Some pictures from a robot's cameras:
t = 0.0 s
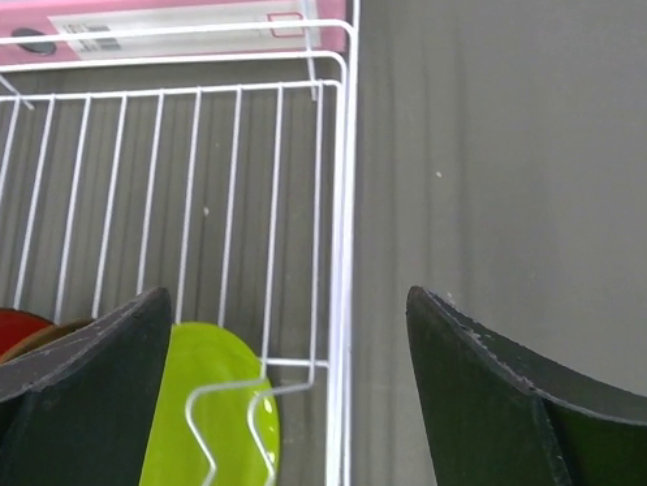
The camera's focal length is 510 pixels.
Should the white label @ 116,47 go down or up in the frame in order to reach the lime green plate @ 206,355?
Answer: down
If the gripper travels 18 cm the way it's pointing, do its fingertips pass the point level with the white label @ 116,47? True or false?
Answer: False.
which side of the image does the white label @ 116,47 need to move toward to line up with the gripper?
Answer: right
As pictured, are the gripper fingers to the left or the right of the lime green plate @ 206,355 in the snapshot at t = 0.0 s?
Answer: right
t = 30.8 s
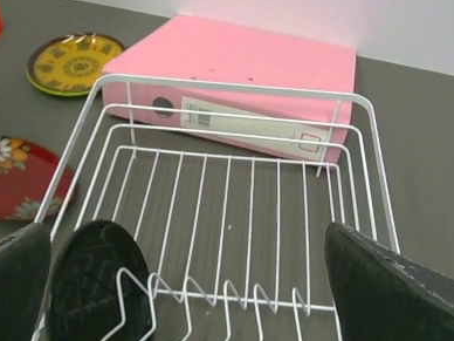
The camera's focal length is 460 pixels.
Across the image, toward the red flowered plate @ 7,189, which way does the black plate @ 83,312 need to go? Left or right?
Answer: left
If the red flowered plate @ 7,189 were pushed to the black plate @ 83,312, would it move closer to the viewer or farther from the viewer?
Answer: closer
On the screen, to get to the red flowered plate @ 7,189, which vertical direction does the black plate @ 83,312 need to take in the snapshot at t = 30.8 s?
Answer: up
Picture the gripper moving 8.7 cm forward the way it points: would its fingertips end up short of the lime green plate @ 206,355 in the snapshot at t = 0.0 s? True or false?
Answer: False.
